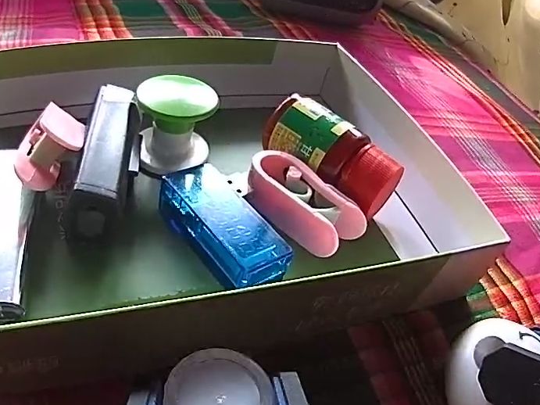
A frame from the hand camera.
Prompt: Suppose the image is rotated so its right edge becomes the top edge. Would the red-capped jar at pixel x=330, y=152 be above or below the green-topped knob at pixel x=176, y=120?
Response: Above.

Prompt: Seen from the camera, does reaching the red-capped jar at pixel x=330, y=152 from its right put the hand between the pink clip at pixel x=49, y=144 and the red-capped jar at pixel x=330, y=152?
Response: No.

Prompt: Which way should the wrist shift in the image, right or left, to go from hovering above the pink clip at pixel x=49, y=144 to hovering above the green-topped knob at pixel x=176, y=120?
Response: Right.

